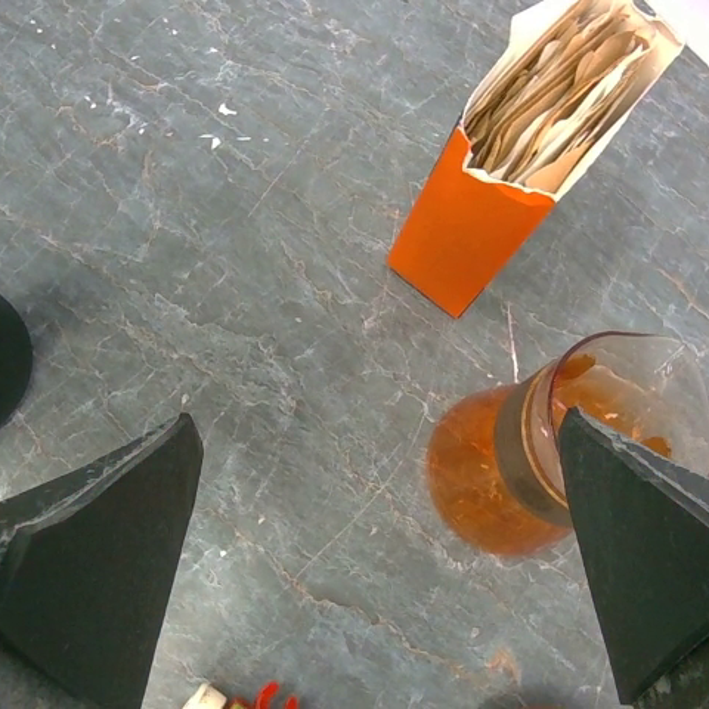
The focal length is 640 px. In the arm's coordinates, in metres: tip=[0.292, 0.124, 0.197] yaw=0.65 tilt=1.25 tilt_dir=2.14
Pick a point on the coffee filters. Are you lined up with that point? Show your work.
Coffee filters: pixel (551, 81)
Going straight down, the gripper lands at: (292, 516)
Offset right in the image ≈ 0.094 m
Offset up in the image ≈ 0.180 m
Image right, in the arm's axes = (cos(yaw), sin(yaw)) = (cos(0.65), sin(0.65)) = (0.796, 0.605)
Image up, in the arm's axes = (-sin(yaw), cos(yaw)) = (-0.605, 0.796)
Move = offset right * image right + offset up * image up = 0.094 * (0.796, 0.605) + 0.180 * (-0.605, 0.796) = (-0.034, 0.200) m
Goal = tip + move = (0.292, 0.124) + (-0.034, 0.200) = (0.258, 0.324) m
Length of the move = sqrt((-0.034)^2 + 0.200^2) = 0.203 m
Lined up (within 0.02 m)? 0.203 >= 0.02, so no
